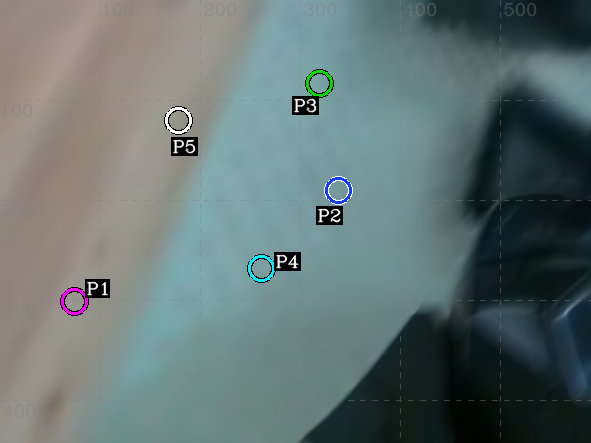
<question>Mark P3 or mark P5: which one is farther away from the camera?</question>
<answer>Mark P5</answer>
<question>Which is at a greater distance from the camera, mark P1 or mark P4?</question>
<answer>Mark P1</answer>
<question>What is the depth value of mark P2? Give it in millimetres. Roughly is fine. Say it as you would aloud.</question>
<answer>Two hundred nine millimetres</answer>
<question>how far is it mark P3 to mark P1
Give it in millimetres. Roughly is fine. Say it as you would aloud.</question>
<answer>One hundred sixty-six millimetres</answer>
